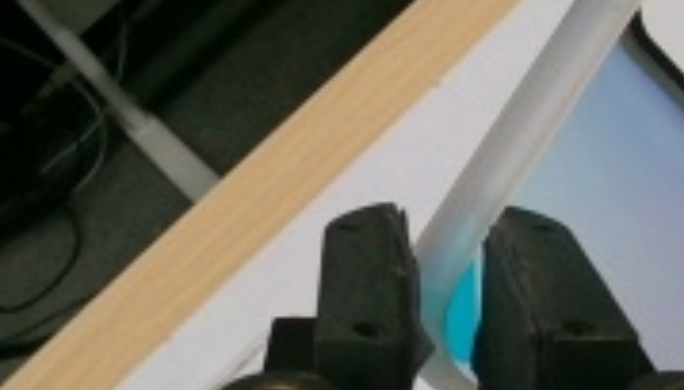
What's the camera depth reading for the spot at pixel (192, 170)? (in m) The scene depth at the spot at pixel (192, 170) is 1.6 m.
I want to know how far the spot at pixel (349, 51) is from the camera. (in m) The spot at pixel (349, 51) appears at a camera distance of 1.6 m.
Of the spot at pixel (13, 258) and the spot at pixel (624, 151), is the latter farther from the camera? No
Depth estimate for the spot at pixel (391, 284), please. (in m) In camera coordinates, the spot at pixel (391, 284) has a depth of 0.1 m.
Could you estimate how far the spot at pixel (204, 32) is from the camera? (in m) The camera's distance to the spot at pixel (204, 32) comes out to 1.9 m.
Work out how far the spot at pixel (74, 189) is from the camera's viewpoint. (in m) The photo places the spot at pixel (74, 189) at a depth of 1.8 m.
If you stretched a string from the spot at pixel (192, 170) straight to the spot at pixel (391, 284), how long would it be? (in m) A string stretched from the spot at pixel (192, 170) to the spot at pixel (391, 284) would measure 1.5 m.
